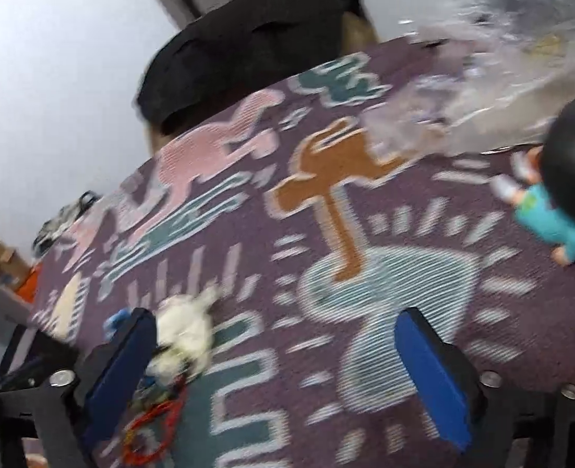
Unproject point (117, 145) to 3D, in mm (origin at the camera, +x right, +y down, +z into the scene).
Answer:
(-975, -504, 1611)

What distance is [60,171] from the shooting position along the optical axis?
160.6cm

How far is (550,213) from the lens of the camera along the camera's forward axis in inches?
5.22

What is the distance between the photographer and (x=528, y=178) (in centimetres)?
16.6

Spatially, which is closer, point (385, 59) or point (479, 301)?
point (479, 301)

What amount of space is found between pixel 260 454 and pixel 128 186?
445 mm

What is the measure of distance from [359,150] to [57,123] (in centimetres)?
186.2

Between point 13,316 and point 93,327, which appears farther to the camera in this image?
point 13,316

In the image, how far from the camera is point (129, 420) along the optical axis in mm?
209

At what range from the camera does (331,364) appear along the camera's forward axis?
17.6 cm

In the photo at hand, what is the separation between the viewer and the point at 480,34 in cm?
20.0

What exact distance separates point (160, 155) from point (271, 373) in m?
0.371

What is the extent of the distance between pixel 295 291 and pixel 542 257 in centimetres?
16.6

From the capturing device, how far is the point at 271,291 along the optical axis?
23.2 centimetres

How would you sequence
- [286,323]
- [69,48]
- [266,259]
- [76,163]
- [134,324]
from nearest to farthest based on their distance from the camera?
[134,324] < [286,323] < [266,259] < [69,48] < [76,163]

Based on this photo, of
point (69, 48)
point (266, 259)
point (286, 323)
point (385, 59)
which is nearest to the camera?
point (286, 323)

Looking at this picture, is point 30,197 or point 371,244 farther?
point 30,197

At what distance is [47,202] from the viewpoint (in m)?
1.709

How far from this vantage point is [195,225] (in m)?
0.337

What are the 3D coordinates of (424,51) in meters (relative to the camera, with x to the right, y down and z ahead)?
(0.179, -0.231, 0.338)

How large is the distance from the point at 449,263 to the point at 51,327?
50.6 cm

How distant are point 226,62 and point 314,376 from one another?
1.931 feet

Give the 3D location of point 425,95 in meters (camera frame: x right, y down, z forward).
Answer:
(0.120, -0.117, 0.240)
